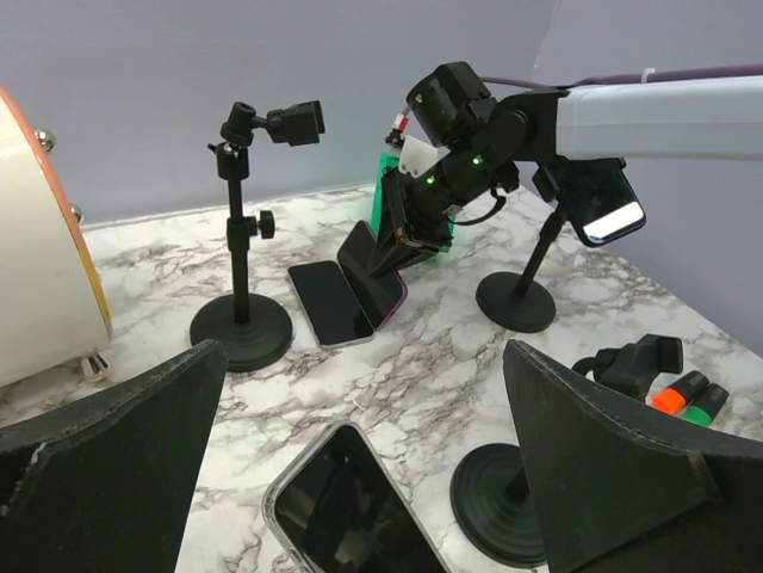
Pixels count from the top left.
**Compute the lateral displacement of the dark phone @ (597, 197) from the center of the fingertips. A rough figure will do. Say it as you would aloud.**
Twenty-three centimetres right.

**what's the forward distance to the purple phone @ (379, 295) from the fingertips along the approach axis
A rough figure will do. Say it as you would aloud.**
Twenty-nine centimetres.

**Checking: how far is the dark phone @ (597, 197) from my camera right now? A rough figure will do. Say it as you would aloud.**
Forty-eight centimetres.

